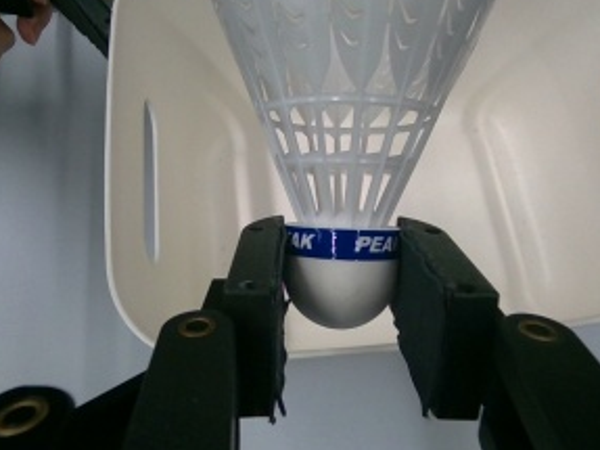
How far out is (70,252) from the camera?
0.998 feet

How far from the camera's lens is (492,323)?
0.073m

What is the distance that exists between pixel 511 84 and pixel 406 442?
9.71 inches

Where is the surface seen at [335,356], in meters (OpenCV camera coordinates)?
(0.023, 0.084, 0.292)

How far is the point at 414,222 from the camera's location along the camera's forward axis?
0.102 metres

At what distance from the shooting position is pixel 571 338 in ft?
0.218

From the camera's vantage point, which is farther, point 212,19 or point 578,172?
point 578,172

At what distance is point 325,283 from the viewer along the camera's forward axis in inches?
3.70

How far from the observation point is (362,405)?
0.284 metres

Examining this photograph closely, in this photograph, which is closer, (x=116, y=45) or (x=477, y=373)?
(x=477, y=373)

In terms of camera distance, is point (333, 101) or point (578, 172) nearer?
point (333, 101)

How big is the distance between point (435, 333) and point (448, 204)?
26.3 centimetres

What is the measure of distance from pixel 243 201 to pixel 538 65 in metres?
0.214

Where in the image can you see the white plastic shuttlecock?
[343, 158]

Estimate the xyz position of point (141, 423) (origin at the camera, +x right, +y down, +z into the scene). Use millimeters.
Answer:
(-18, 22, 51)

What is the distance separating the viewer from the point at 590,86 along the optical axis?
266 mm

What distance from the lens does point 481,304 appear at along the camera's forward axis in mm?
72
